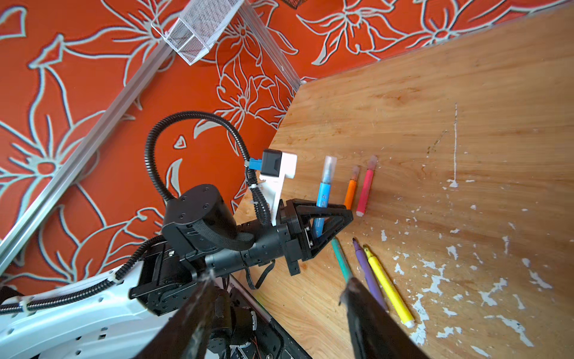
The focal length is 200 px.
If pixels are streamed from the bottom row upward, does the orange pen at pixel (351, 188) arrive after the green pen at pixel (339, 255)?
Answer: Yes.
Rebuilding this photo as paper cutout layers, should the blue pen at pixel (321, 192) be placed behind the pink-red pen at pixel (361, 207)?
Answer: No.
